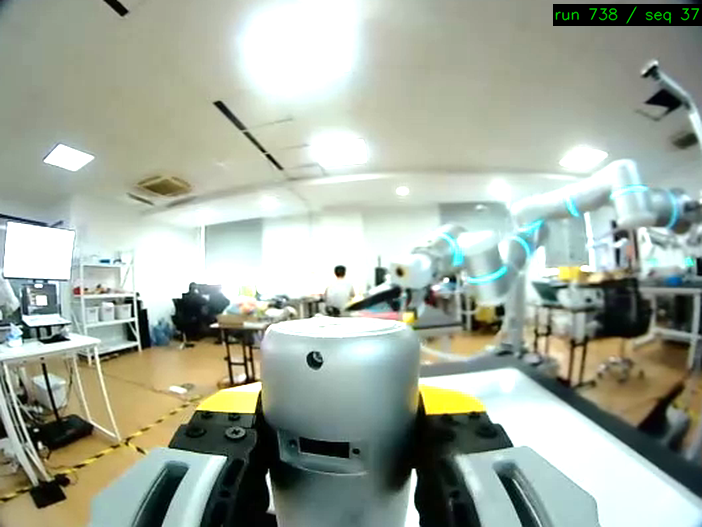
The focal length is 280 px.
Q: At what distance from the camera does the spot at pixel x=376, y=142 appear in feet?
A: about 10.2 feet
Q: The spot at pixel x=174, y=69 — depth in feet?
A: about 4.7 feet
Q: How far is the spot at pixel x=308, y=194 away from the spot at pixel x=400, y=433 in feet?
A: about 15.0 feet
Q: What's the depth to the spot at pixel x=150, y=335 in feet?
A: about 13.3 feet
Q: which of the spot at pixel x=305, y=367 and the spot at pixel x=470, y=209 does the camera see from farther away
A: the spot at pixel x=470, y=209
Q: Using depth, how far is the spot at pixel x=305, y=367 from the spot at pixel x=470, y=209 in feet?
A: about 18.7 feet
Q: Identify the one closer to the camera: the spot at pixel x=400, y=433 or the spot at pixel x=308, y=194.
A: the spot at pixel x=400, y=433
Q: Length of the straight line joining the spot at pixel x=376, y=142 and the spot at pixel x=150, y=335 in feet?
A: about 16.0 feet
